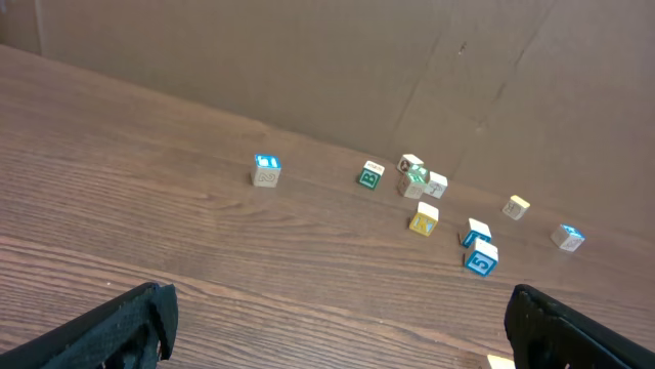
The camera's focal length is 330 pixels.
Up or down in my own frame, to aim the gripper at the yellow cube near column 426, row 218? down
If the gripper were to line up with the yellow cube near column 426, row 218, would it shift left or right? right
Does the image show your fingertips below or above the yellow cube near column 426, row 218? below
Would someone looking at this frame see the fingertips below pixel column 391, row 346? no
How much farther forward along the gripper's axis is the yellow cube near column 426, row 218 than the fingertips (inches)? 12.2
